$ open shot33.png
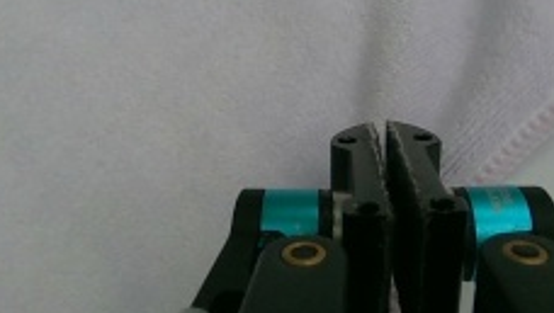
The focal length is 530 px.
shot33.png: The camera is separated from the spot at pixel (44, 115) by 0.135 m.
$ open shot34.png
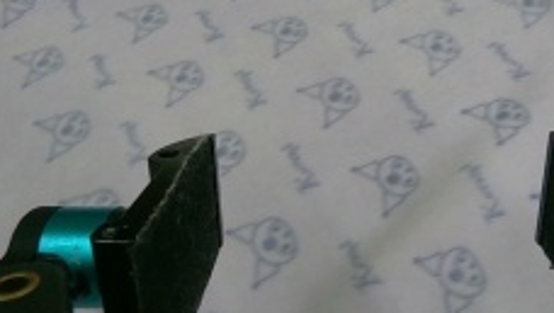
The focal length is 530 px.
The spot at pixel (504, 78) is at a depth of 0.252 m.
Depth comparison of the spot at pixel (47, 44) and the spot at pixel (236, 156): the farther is the spot at pixel (47, 44).
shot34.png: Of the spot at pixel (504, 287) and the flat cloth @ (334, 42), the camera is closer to the spot at pixel (504, 287).
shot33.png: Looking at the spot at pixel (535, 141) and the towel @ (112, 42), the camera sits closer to the spot at pixel (535, 141).
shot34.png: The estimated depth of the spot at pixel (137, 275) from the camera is 0.072 m.
